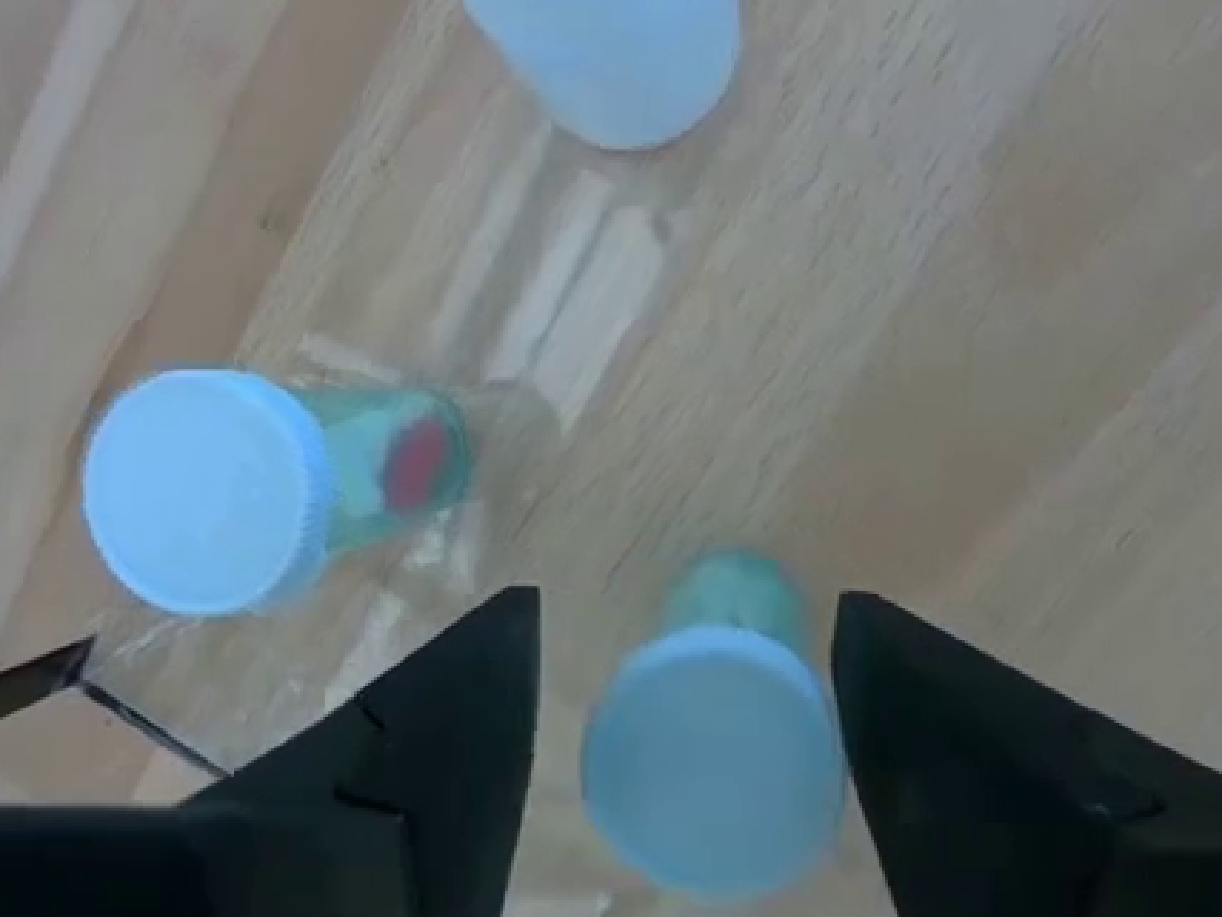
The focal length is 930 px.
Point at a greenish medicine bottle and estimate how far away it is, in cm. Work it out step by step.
Pixel: (712, 755)
Edge pixels: (585, 755), (831, 705)
Span in the image = sqrt((831 - 585)^2 + (755 - 705)^2) = 251 px
True span ≈ 2.5 cm
Depth = focal length * true span / span in the image = 930 * 2.5 / 251 = 9.3 cm
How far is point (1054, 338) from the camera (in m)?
0.141
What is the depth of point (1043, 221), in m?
0.140
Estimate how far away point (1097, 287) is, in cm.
14.0
